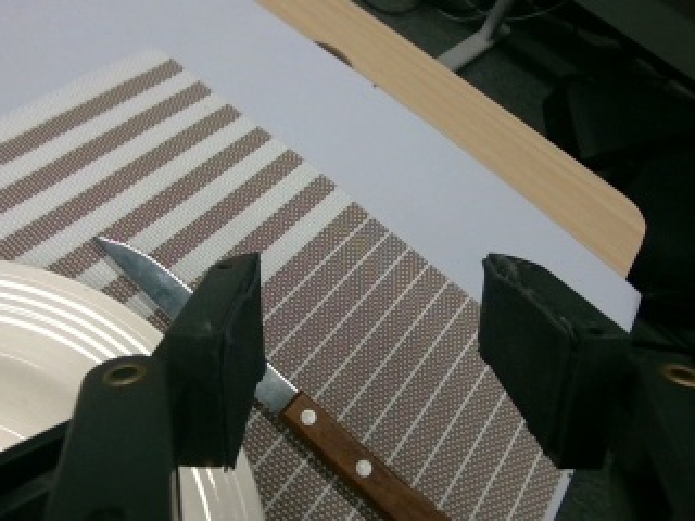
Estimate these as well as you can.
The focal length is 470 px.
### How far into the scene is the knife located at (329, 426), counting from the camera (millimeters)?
179 millimeters

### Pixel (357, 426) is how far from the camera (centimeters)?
19 centimeters

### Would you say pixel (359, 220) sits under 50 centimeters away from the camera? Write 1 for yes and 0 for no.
1

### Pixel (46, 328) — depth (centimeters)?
15 centimeters

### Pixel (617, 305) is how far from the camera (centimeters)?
26 centimeters

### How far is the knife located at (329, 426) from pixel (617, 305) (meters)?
0.18 meters

